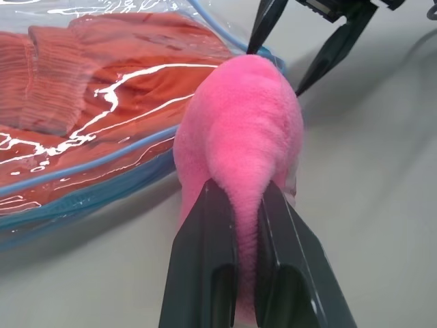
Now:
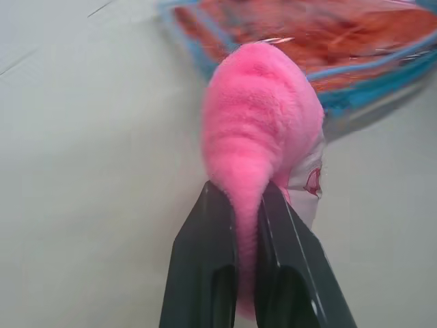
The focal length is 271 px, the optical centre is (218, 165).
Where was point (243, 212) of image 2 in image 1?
moved
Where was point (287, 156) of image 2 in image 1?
moved
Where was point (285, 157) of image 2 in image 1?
moved
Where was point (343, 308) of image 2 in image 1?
on the gripper
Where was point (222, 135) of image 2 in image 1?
moved
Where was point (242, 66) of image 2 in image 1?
moved
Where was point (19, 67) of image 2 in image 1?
out of view
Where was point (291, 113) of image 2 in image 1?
moved
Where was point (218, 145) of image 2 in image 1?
moved
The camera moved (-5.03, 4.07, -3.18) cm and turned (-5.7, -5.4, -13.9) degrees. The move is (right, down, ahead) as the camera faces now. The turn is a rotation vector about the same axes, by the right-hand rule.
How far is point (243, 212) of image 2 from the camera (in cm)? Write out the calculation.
In image 1: it moved, so can't triangulate
Depth by eye ≈ 6.9 cm
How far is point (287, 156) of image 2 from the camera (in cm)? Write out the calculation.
In image 1: it moved, so can't triangulate
Depth by eye ≈ 8.6 cm
